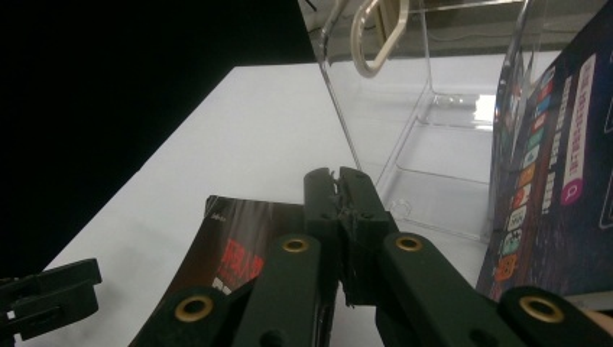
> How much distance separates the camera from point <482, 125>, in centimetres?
~26.0 centimetres
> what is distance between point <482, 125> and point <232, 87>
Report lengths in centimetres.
~35.5 centimetres
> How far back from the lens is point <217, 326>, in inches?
~2.0 inches
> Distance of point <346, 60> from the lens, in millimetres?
~172 millimetres
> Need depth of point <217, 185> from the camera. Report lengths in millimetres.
~338 millimetres
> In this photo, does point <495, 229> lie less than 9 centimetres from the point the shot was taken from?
Nope
